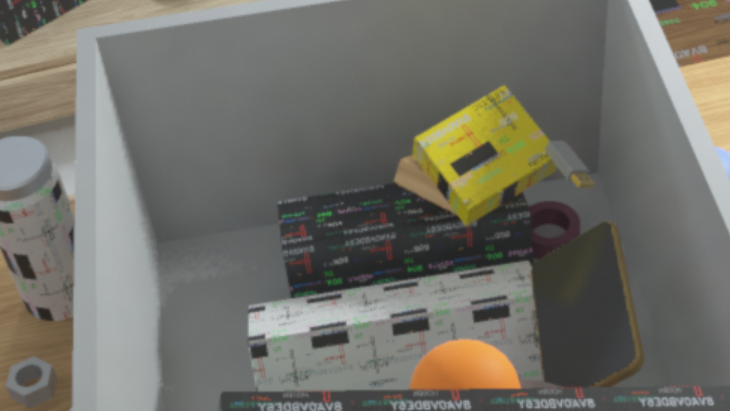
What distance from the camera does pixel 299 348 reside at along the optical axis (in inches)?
36.57

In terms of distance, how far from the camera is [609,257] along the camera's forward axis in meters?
0.897

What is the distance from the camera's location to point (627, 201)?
104.1 cm

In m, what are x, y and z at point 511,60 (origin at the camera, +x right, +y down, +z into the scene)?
(0.112, -0.110, 1.036)

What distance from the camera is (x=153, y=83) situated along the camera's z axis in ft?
3.295

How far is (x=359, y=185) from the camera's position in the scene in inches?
43.62

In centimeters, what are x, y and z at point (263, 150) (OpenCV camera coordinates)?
(-8.0, -4.3, 106.7)

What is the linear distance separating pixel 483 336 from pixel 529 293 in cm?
4.4

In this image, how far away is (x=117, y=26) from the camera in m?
0.976

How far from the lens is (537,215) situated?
1.088 metres

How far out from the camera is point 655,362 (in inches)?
39.16

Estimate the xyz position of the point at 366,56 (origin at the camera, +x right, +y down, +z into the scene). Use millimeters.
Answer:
(1, -111, 1013)

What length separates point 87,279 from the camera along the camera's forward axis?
80.8cm
